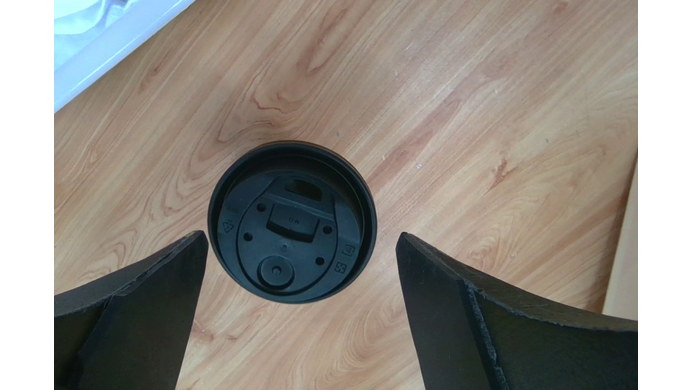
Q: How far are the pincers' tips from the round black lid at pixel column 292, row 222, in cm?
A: 2.4cm
